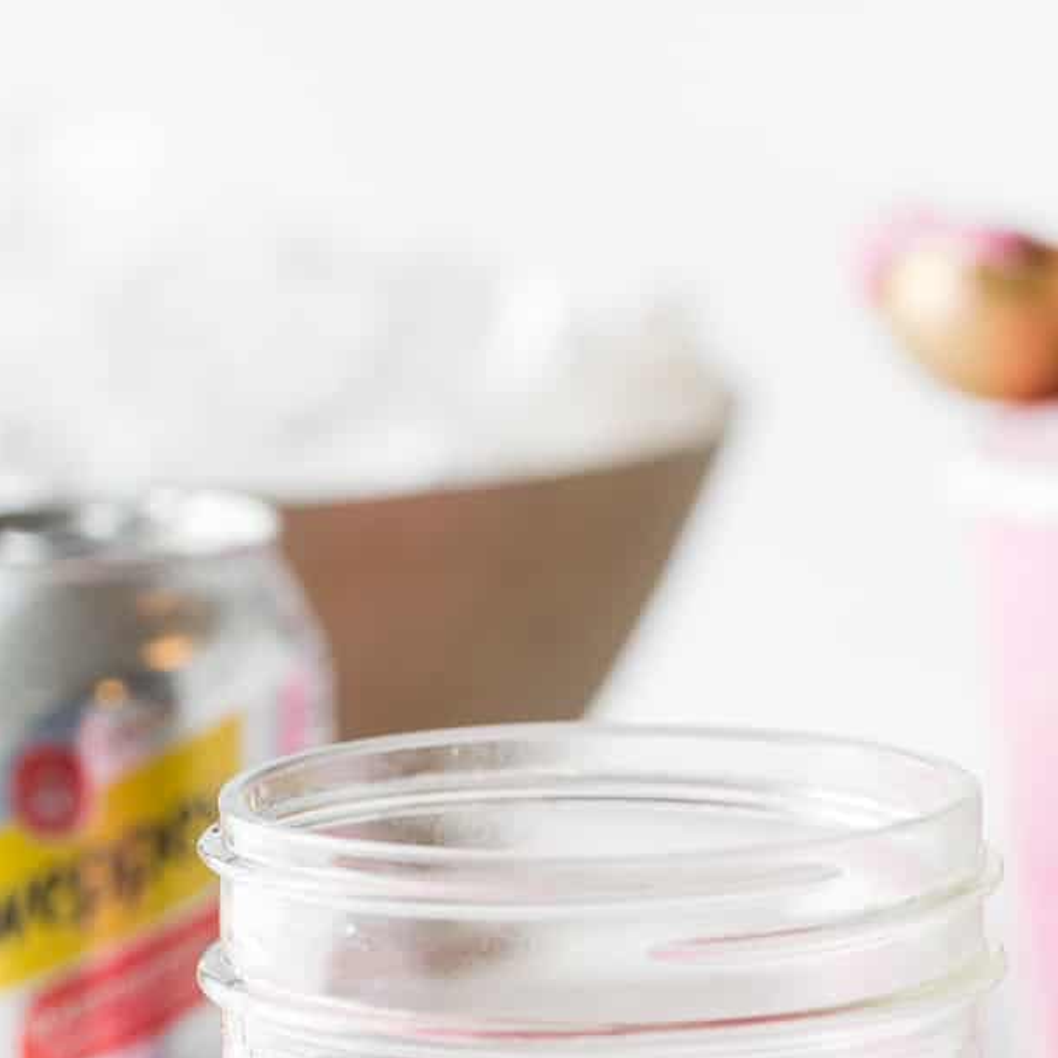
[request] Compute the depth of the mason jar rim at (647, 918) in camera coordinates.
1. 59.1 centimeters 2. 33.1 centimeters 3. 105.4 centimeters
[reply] 1
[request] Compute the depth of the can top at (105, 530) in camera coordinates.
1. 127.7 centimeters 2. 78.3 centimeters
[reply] 2
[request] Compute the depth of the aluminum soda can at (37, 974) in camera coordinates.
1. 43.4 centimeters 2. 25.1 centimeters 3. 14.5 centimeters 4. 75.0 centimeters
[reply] 4
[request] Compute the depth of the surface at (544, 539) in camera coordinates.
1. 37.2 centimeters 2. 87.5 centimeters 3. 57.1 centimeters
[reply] 2
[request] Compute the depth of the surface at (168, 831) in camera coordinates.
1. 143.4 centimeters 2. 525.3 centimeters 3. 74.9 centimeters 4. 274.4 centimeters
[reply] 3
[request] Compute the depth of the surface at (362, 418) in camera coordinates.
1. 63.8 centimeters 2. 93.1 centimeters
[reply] 2
